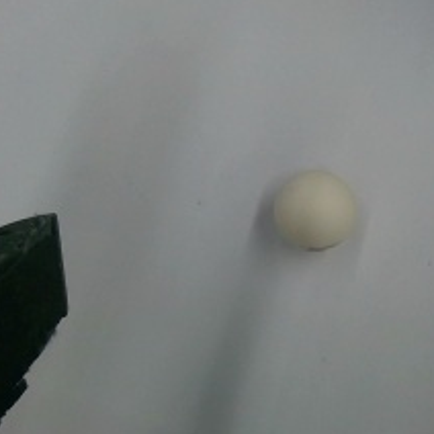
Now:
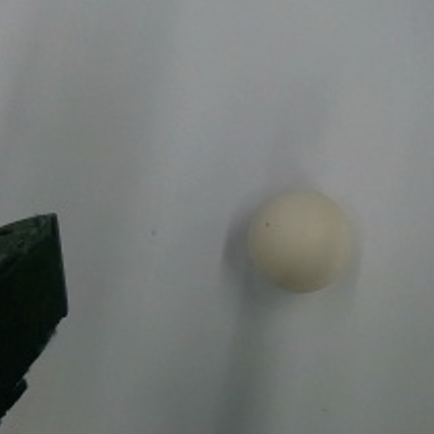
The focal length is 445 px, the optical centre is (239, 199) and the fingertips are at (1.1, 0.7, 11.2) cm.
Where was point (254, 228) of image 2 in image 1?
[277, 198]
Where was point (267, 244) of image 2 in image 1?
[286, 211]
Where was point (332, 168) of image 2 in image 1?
[344, 165]
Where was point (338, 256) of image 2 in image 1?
[343, 224]
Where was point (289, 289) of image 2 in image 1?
[302, 247]
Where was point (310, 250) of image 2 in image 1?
[320, 214]
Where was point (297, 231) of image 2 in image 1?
[311, 199]
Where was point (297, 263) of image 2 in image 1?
[309, 223]
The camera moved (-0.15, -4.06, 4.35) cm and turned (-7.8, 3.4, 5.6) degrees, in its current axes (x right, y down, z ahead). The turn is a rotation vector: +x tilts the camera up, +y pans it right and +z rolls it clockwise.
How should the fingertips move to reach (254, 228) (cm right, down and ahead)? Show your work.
In image 1: (277, 198)
Lens distortion: small
With the camera's turn undone = (277, 198) rotated by (7.8, -3.4, -5.6) degrees = (247, 135)
Shift in y = 135 - 228 = -93 px
Pixels from centre = 135 - 199 = -64 px
Depth = (focal length * move down - pixels from centre * move ahead) / shift = (445 * (-4.06) - (-64) * 4.35) / (-93) = (-1806.7 - (-278.4)) / (-93) = -1528.3 / (-93) = 16.4 cm
Right of the camera = (x - centre x) * depth / focal length = (254 - 239) * 16.4 / 445 = 0.6 cm
Down from the camera = (y - centre y) * depth / focal length = (228 - 199) * 16.4 / 445 = 1.1 cm
Offset = (right, down, depth) - fingertips = (0.6, 1.1, 16.4) - (1.1, 0.7, 11.2) = (-0.5, 0.4, 5.2) cm
Between the fingers? no
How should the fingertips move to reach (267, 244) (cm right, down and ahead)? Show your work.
In image 1: (286, 211)
Lens distortion: small
With the camera's turn undone = (286, 211) rotated by (7.8, -3.4, -5.6) degrees = (258, 147)
Shift in y = 147 - 244 = -97 px
Pixels from centre = 147 - 199 = -52 px
Depth = (focal length * move down - pixels from centre * move ahead) / shift = (445 * (-4.06) - (-52) * 4.35) / (-97) = (-1806.7 - (-226.2)) / (-97) = -1580.5 / (-97) = 16.3 cm
Right of the camera = (x - centre x) * depth / focal length = (267 - 239) * 16.3 / 445 = 1.0 cm
Down from the camera = (y - centre y) * depth / focal length = (244 - 199) * 16.3 / 445 = 1.6 cm
Offset = (right, down, depth) - fingertips = (1.0, 1.6, 16.3) - (1.1, 0.7, 11.2) = (-0.1, 0.9, 5.1) cm
Between the fingers? no
